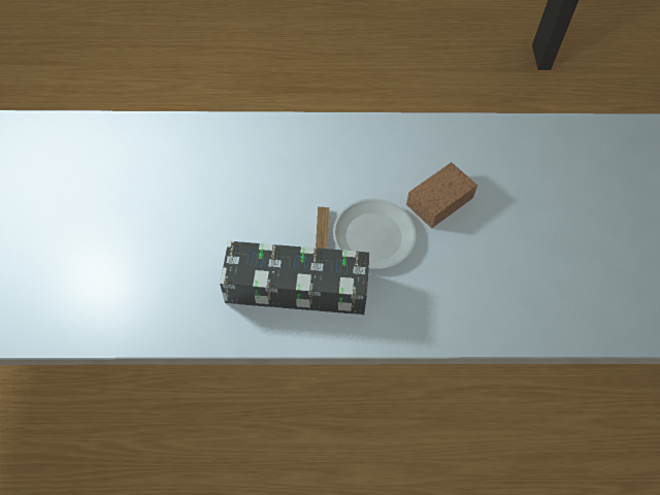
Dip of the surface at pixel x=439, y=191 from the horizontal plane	0°
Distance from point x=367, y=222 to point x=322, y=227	0.089m
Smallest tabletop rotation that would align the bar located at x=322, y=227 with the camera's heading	1°
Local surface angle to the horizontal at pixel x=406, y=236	30°
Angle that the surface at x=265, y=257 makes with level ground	0°
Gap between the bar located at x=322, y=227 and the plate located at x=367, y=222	0.010m
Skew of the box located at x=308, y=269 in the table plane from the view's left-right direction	5°
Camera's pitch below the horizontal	59°
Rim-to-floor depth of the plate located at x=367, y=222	0.013m
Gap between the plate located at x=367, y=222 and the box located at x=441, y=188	0.021m
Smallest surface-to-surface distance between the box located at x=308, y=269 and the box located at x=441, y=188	0.159m
